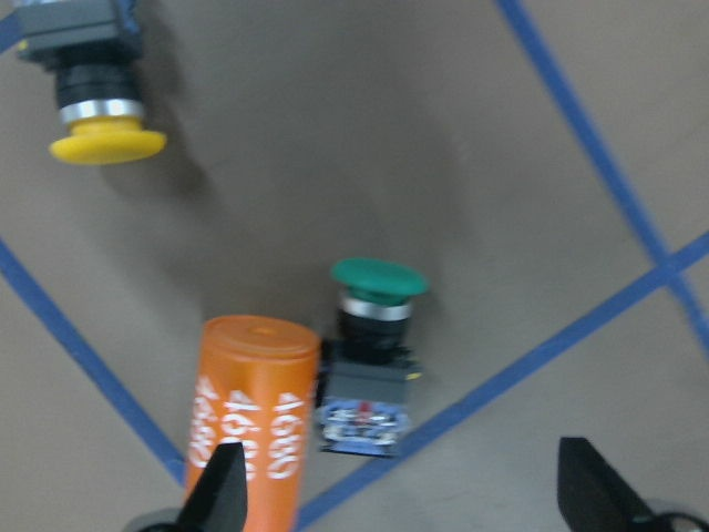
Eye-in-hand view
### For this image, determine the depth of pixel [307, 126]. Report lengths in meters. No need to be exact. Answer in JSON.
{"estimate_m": 0.22}

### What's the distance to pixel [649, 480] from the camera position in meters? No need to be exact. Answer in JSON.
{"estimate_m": 0.26}

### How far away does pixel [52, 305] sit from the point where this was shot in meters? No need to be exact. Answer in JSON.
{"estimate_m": 0.22}

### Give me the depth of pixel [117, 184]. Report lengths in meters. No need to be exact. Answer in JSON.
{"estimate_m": 0.22}

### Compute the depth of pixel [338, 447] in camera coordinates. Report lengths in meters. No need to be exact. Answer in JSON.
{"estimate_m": 0.21}

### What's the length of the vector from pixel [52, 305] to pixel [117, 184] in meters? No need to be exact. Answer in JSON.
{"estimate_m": 0.06}

